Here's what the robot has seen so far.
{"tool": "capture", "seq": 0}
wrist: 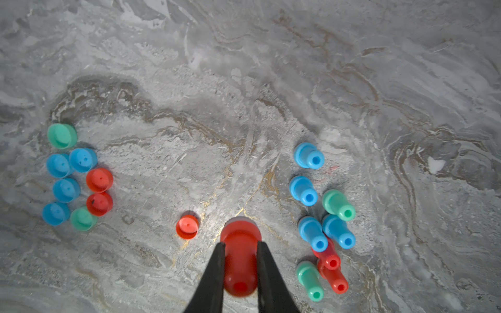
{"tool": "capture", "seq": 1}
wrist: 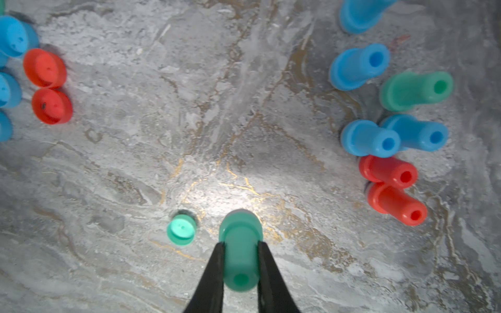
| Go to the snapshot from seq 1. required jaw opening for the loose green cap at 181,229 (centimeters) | 2.6 |
